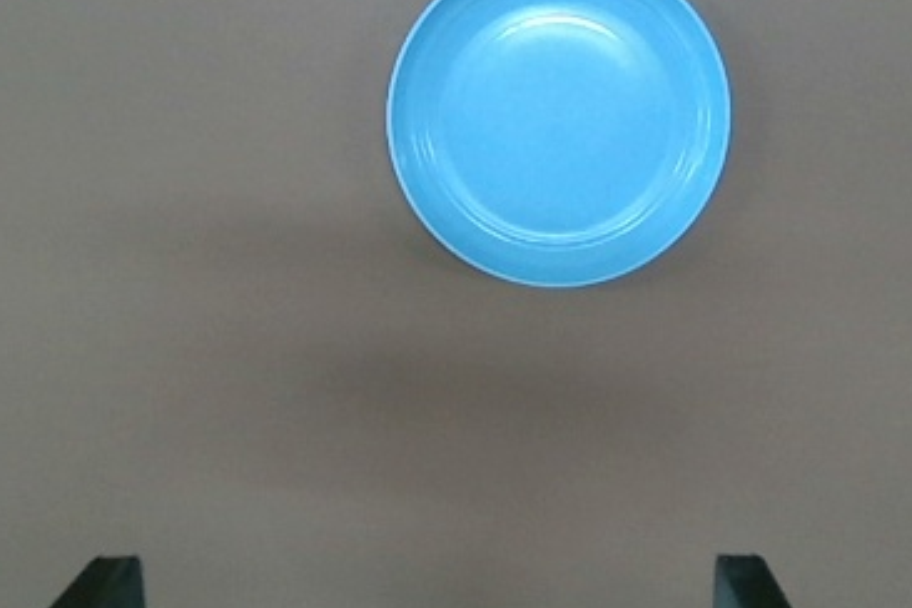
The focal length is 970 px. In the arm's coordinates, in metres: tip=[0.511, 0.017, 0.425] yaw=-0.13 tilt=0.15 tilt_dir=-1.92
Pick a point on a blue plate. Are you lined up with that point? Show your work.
Blue plate: at (561, 88)
Spot straight below the gripper: (499, 153)
Error right in the image ≈ 0.037 m
Error up in the image ≈ 0.038 m
Image right, in the arm's axes = (cos(yaw), sin(yaw)) = (cos(-0.13), sin(-0.13)) = (0.992, -0.130)
Image up, in the arm's axes = (-sin(yaw), cos(yaw)) = (0.130, 0.992)
Move = error right × image right + error up × image up = 0.037 × (0.992, -0.130) + 0.038 × (0.130, 0.992) = (0.042, 0.033) m
Goal = tip + move = (0.511, 0.017) + (0.042, 0.033) = (0.553, 0.050) m
Distance to move = √(0.042² + 0.033²) = 0.053 m
Lined up (within 0.02 m)? 0.053 ≥ 0.02, so no
